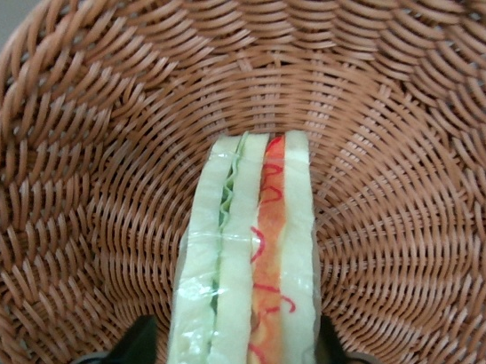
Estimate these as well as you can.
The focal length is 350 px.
Prompt: Please report the distance between the fingertips and the sandwich at (232, 351). No need to be exact. Spell it out.
Response: Fifty-four millimetres

